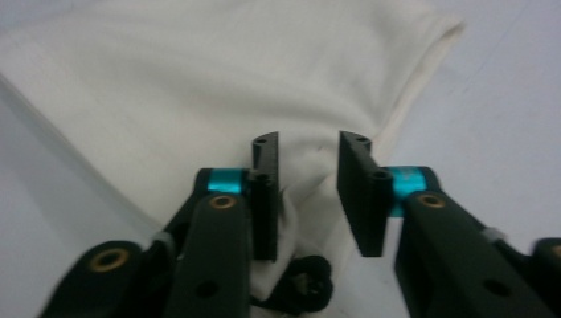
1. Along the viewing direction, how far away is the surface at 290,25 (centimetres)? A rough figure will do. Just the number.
17
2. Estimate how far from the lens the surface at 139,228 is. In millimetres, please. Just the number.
103
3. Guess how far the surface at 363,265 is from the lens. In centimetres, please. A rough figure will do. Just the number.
10
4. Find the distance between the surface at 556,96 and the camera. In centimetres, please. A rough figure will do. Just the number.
16
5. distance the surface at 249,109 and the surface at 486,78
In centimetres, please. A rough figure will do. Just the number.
14
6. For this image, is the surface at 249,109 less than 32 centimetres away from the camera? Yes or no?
Yes.
